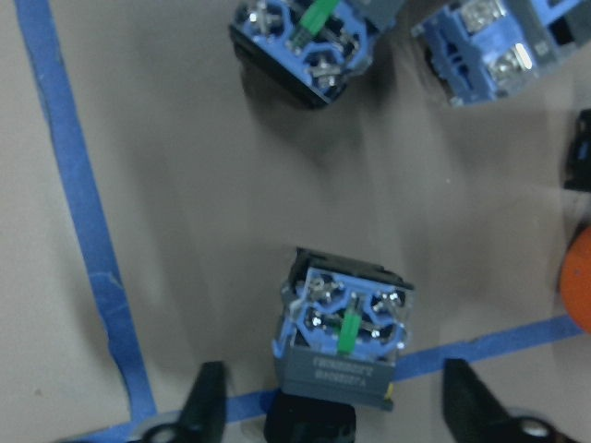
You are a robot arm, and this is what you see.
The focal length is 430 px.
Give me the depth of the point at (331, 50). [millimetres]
112 mm from the camera.
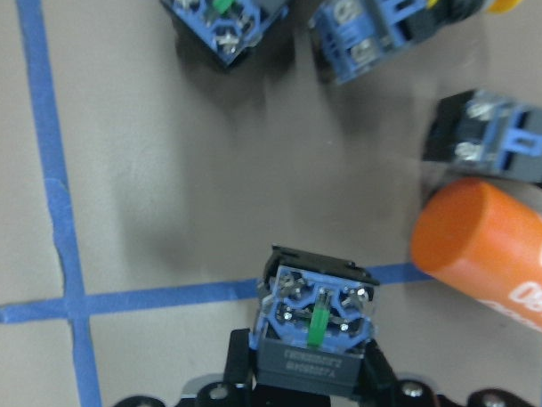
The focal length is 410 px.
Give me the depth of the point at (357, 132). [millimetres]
191 mm from the camera.
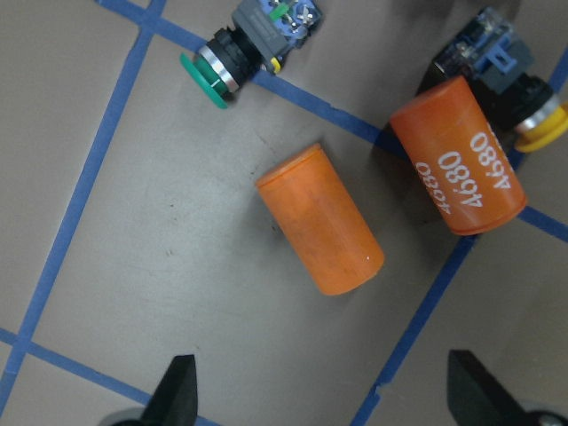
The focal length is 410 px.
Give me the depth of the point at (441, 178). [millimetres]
230 mm from the camera.
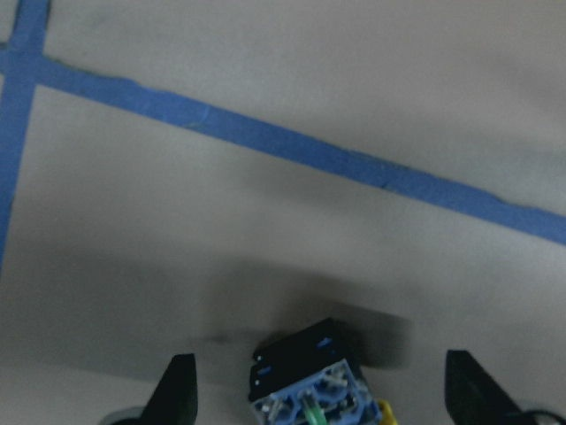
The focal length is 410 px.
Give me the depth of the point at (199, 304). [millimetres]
148 mm from the camera.
